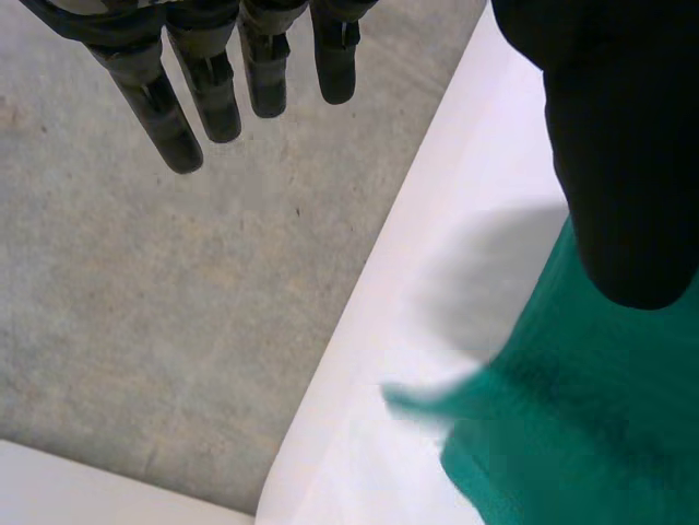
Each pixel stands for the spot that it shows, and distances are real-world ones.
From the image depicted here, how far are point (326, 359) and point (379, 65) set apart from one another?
0.350 meters

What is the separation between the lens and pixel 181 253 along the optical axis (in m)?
0.483

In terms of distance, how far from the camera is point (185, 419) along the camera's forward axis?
19.81 inches

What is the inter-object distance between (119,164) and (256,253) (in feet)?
0.569

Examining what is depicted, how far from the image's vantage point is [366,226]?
0.518 meters

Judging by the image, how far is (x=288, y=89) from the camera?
48.5 cm

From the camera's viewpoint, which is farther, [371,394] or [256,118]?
[256,118]

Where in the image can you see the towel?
(568, 416)

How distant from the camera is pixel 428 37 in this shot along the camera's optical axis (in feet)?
1.667

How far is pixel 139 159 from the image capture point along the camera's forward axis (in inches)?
18.27

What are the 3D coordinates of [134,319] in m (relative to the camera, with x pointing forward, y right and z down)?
(0.481, -0.243, 0.061)

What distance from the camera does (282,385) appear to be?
0.520 metres

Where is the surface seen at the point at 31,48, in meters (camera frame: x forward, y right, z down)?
(0.434, -0.326, -0.222)

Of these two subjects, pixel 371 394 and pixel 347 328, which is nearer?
pixel 371 394

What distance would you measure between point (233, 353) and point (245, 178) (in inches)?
8.04

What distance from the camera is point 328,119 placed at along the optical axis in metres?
0.497

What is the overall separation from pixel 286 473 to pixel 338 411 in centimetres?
12.6
